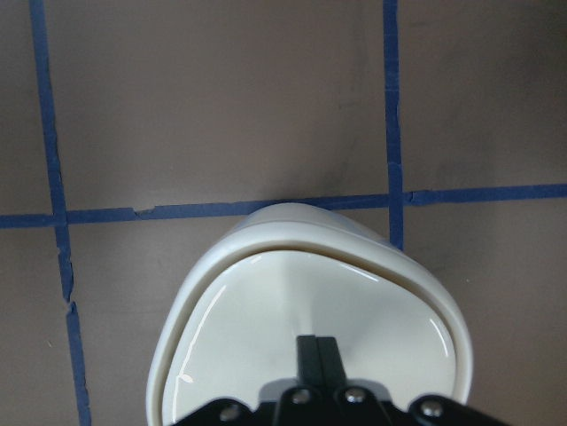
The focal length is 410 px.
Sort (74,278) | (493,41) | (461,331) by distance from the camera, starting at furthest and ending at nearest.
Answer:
(74,278) > (493,41) > (461,331)

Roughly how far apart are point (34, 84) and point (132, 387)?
23.4cm

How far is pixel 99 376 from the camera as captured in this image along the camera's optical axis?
0.316 meters

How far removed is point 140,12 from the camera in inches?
10.89

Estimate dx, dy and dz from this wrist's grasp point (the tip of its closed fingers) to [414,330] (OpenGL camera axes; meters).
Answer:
(0.039, 0.013, -0.002)

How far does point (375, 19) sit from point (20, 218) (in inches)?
11.34

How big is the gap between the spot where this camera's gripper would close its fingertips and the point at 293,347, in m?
0.011

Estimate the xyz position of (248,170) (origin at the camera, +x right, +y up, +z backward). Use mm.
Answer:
(-29, 28, -292)

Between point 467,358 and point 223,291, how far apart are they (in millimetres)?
102

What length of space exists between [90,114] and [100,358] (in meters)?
0.183

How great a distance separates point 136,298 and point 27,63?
181 mm

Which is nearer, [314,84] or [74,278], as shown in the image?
[314,84]

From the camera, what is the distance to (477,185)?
0.292m

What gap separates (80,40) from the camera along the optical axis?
0.278m

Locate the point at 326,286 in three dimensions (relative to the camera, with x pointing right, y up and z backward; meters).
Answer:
(0.015, -0.029, -0.158)

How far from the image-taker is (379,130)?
0.287 m

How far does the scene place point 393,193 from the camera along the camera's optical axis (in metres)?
0.293

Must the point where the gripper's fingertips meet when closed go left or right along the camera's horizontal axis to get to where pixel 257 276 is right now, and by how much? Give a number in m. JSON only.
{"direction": "left", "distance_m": 0.023}

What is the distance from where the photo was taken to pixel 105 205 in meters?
0.296

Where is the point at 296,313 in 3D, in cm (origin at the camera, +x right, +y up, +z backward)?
(0.3, -4.1, -16.2)

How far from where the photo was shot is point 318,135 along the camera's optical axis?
0.288 m

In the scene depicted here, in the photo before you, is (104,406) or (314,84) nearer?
(314,84)

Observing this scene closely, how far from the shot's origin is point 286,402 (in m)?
0.111

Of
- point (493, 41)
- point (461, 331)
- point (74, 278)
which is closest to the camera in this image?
point (461, 331)

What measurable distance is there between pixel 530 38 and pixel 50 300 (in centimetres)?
39.2

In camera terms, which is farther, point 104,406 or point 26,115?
point 104,406

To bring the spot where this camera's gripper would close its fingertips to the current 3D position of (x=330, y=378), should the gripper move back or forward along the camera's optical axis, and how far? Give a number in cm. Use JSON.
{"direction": "back", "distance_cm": 3.4}
